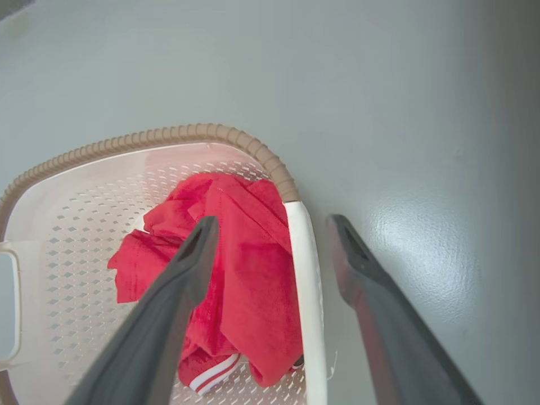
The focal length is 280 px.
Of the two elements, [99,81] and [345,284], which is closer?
[345,284]

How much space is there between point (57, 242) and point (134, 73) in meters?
0.251

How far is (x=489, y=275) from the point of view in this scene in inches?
8.37

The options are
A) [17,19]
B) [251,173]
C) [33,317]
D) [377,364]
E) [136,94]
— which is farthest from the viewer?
[17,19]

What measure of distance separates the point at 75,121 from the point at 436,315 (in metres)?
0.524

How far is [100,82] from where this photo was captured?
40.1 centimetres

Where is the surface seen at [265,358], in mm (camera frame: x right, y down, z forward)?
(-3, 100, 175)

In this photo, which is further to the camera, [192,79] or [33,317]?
[192,79]

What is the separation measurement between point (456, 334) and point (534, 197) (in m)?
0.121

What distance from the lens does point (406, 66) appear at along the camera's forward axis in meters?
0.255

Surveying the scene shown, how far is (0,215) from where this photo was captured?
0.225 metres

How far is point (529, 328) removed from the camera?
7.88 inches

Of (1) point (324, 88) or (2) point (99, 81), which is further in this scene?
(2) point (99, 81)

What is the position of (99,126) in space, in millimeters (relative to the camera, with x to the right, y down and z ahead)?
(-251, -112, 392)

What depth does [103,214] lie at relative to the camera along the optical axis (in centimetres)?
28.3

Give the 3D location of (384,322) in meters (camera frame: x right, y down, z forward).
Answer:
(0.027, 0.029, 0.066)

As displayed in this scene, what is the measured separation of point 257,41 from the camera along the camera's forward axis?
0.313 m

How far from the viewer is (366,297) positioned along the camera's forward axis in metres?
0.074

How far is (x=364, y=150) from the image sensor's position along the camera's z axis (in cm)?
25.8

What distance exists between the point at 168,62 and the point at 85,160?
21.5cm

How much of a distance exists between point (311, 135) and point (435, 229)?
138mm

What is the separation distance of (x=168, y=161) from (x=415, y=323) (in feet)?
0.632

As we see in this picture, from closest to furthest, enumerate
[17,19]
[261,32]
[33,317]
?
[33,317] → [261,32] → [17,19]
